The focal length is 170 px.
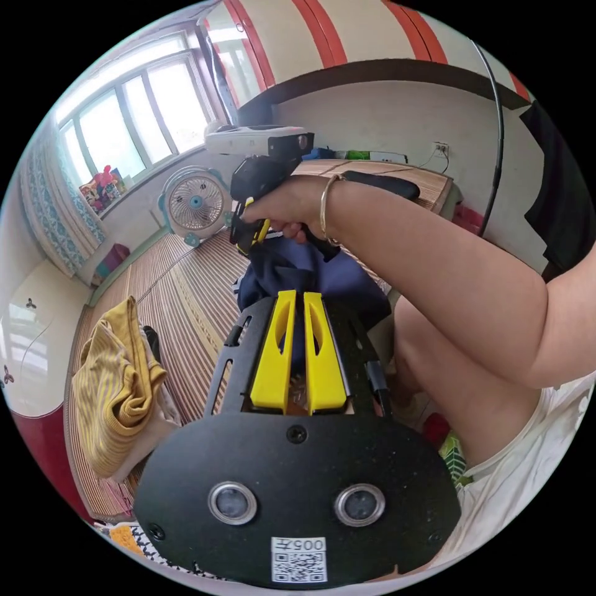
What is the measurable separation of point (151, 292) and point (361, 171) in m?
1.22

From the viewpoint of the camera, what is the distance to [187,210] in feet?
1.87

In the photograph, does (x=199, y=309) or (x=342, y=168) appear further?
(x=342, y=168)

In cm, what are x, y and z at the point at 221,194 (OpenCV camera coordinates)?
(-33.4, -45.4, 61.0)

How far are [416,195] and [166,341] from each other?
0.94 meters

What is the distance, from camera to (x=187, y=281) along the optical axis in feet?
1.67

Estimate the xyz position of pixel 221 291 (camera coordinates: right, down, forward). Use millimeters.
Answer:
(-214, -28, 443)

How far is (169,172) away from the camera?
3.355 feet

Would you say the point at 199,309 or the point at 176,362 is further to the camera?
the point at 199,309

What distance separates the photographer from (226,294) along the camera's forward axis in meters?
0.43

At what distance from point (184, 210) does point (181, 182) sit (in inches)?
4.81

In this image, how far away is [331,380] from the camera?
0.07 m

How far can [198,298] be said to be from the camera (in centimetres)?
44.3

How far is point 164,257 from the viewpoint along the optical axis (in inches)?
28.61

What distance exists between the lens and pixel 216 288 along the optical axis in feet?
1.48

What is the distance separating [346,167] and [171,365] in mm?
1320

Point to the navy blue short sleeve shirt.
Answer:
(292, 279)

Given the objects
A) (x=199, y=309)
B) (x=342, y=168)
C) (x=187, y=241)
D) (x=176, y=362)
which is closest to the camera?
(x=176, y=362)
